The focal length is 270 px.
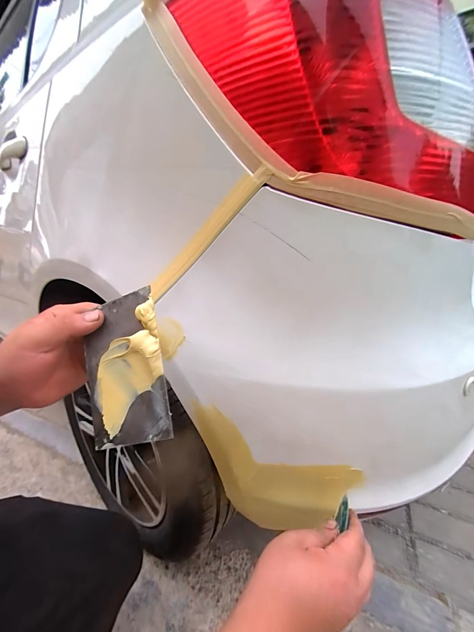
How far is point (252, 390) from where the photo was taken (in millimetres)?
329

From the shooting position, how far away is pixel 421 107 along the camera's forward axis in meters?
0.33

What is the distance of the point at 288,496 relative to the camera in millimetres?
362

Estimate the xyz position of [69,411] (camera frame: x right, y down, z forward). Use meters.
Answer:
(-0.455, 0.259, 0.746)

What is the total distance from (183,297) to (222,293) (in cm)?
5.8

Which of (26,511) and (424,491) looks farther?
(26,511)

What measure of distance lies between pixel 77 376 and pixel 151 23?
41.8 cm

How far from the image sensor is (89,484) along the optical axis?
859 millimetres

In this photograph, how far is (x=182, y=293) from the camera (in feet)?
1.15

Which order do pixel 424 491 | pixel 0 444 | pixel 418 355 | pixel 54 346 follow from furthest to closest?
pixel 0 444 > pixel 424 491 > pixel 418 355 > pixel 54 346

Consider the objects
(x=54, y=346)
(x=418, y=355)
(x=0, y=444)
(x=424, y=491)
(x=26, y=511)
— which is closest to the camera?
(x=54, y=346)

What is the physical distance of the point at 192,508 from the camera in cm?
46.2

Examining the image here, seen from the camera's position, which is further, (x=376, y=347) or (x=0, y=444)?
(x=0, y=444)

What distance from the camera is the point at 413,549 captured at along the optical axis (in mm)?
650

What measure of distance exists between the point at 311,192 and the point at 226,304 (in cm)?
14.8

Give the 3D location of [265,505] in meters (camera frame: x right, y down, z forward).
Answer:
(0.041, 0.266, 0.385)

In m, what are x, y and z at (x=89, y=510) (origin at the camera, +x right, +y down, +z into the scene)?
(-0.256, 0.337, 0.476)

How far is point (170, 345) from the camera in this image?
0.36 m

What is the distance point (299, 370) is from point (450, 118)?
15.18 inches

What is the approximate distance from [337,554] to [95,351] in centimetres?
29.7

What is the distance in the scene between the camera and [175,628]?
1.769 feet

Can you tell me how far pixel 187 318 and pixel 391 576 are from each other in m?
0.74

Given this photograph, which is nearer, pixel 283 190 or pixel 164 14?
pixel 283 190
